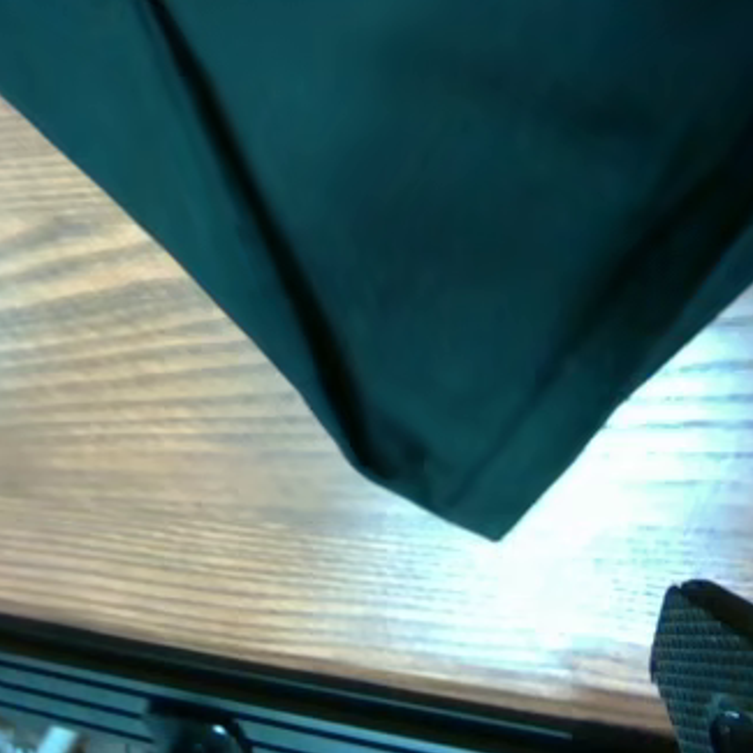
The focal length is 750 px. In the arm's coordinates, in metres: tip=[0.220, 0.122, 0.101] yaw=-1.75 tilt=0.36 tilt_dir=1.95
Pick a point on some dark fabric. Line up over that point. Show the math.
Dark fabric: pixel (476, 144)
Where the gripper would land: (449, 231)
Error right in the picture: about 0.004 m
Error up in the picture: about 0.022 m
Picture right, in the arm's axes = (cos(yaw), sin(yaw)) = (cos(-1.75), sin(-1.75)) = (-0.178, -0.984)
Picture up, in the arm's axes = (-sin(yaw), cos(yaw)) = (0.984, -0.178)
Move = error right * picture right + error up * picture up = 0.004 * (-0.178, -0.984) + 0.022 * (0.984, -0.178) = (0.021, -0.008) m
New position = tip + move = (0.220, 0.122) + (0.021, -0.008) = (0.241, 0.114) m
Length of the move = sqrt(0.021^2 + (-0.008)^2) = 0.022 m
Lined up before the move (within 0.02 m)? 0.022 >= 0.02, so no
